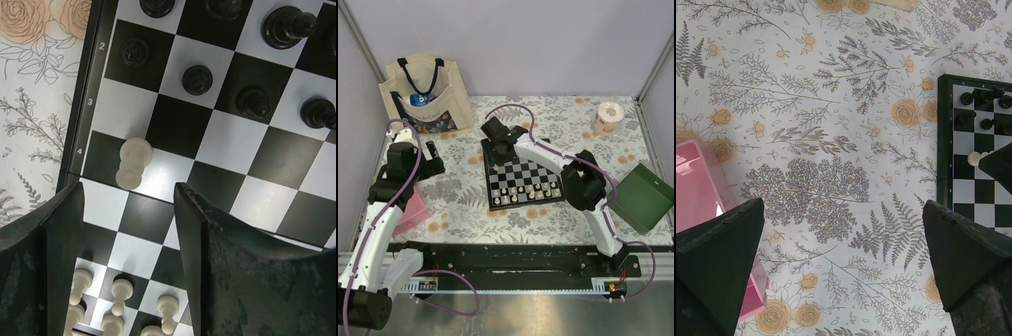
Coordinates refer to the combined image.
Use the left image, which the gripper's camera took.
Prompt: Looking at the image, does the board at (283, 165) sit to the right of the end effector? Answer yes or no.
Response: yes

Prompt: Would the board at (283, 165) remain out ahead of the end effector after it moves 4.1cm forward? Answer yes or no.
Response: no

